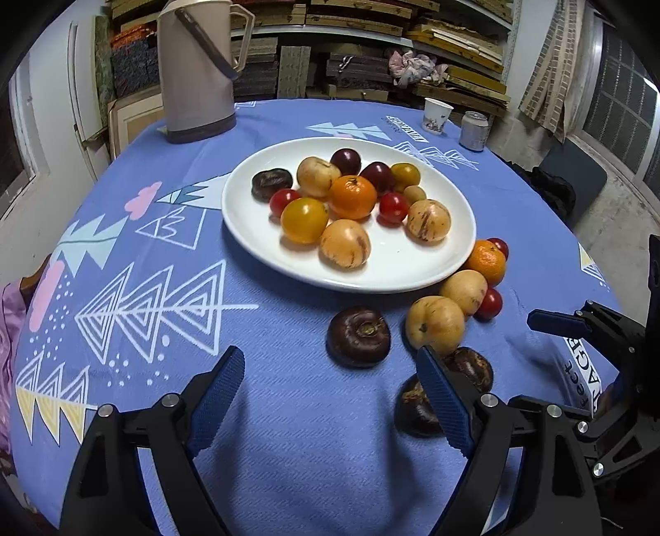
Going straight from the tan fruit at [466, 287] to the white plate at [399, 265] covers 6.5 centimetres.
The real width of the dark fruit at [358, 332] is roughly 4.1 centimetres.
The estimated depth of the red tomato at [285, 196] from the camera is 21.7 centimetres.
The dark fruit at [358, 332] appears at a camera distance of 15.8 centimetres.
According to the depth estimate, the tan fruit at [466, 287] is 16.2 centimetres from the camera.
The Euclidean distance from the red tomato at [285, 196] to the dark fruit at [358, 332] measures 13.6 centimetres.
